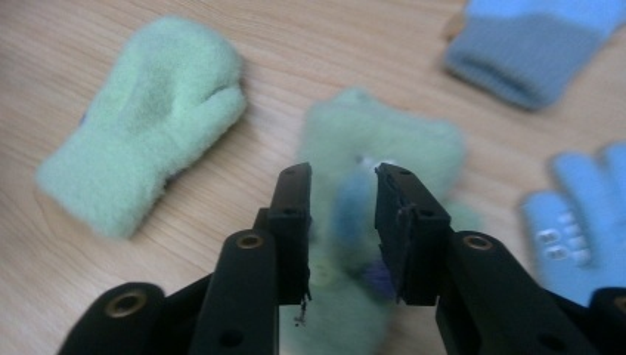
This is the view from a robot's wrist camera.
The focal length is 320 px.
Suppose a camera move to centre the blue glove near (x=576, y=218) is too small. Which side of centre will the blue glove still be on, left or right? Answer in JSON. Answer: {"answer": "right"}
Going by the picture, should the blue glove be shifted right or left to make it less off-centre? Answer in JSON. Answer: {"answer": "left"}
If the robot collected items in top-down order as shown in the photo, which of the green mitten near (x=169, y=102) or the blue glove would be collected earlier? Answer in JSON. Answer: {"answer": "the green mitten"}
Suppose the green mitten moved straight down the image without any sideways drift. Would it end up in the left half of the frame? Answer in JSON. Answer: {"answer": "yes"}
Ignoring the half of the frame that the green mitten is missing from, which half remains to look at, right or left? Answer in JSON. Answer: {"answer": "left"}
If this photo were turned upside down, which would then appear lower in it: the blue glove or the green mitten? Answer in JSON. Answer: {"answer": "the green mitten"}
